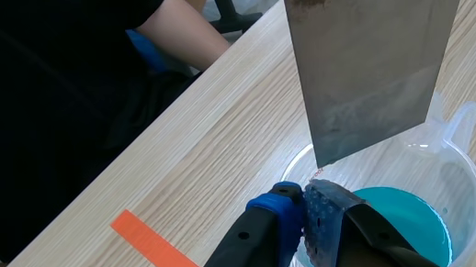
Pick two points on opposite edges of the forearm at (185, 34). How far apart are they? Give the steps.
Real span ≈ 8.7 cm
Edge pixels: (170, 52), (202, 16)
Span in pixels = sqrt((202 - 170)^2 + (52 - 16)^2) = 48 px
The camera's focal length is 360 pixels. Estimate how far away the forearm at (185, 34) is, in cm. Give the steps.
Depth = focal length * real span / span in pixels = 360 * 8.7 / 48 = 65.2 cm
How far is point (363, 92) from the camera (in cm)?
10.3
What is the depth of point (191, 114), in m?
0.378
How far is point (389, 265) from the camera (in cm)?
7.9
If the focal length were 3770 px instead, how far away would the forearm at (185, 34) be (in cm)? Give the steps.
Depth = focal length * real span / span in pixels = 3770 * 8.7 / 48 = 683.3 cm
